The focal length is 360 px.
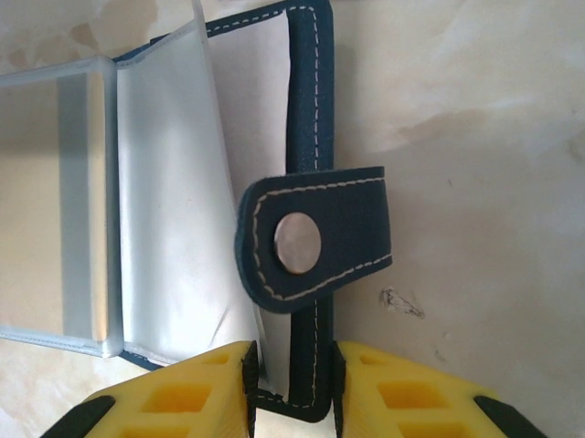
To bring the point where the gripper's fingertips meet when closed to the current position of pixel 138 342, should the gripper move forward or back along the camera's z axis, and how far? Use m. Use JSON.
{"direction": "forward", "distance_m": 0.023}

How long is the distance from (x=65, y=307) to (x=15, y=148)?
2.35 inches

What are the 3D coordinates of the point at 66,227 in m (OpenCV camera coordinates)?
(-0.075, 0.002, 0.118)

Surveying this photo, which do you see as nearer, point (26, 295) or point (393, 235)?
point (393, 235)

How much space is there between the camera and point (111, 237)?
4.51 inches

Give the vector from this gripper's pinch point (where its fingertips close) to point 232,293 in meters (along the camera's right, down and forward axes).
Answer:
(-0.017, -0.016, 0.004)

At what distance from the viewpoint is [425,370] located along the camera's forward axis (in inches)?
2.84

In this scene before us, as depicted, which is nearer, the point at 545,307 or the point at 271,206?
the point at 271,206

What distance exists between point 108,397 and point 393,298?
0.224ft

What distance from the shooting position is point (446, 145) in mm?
89

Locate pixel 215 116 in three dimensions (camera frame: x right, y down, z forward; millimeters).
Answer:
(-21, -28, 96)

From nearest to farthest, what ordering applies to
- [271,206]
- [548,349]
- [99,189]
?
1. [271,206]
2. [548,349]
3. [99,189]

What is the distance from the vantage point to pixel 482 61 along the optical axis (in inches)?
3.36

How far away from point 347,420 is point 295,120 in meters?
0.069

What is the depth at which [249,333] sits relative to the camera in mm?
95

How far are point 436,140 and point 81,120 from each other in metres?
0.107

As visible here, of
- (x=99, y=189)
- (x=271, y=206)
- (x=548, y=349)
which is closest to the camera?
(x=271, y=206)

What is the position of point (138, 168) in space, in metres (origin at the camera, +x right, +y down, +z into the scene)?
(-0.048, -0.017, 0.110)

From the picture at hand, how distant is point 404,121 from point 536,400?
7.4cm

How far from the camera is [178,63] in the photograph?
0.099 metres

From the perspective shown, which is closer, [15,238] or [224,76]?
[224,76]

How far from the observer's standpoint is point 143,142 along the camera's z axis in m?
0.109

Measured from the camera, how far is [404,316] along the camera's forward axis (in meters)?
0.094

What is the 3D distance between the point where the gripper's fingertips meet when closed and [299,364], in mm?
3

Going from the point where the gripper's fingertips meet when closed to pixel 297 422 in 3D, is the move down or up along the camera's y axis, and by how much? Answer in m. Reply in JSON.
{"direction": "down", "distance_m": 0.024}

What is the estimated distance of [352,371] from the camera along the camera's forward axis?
7.4cm

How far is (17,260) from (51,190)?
1.23 inches
